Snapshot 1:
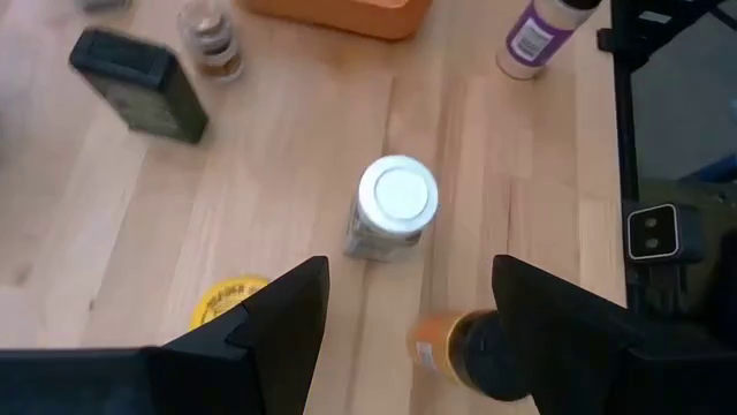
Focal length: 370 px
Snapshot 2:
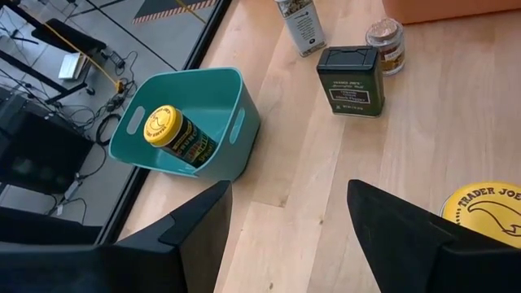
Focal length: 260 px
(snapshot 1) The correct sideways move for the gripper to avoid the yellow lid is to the right.
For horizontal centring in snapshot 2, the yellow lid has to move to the right.
